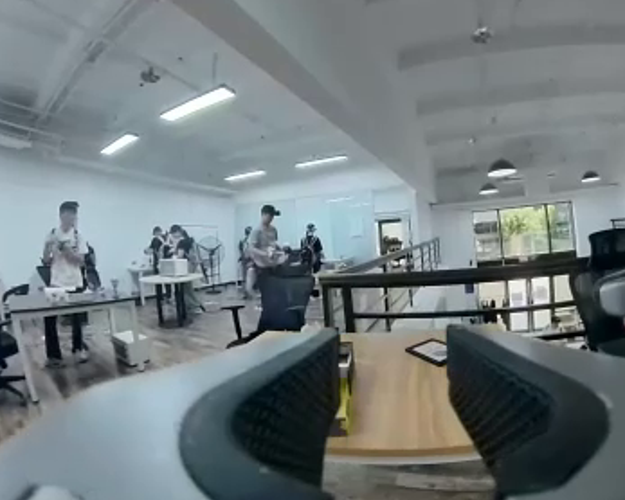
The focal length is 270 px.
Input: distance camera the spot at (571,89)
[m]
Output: 2.84 m.
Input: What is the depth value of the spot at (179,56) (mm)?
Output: 3153 mm.
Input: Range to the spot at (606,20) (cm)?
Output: 133 cm.
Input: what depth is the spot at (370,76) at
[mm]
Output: 2315 mm.
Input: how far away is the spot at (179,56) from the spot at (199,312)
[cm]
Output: 429 cm.
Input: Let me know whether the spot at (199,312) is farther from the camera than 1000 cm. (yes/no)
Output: No.
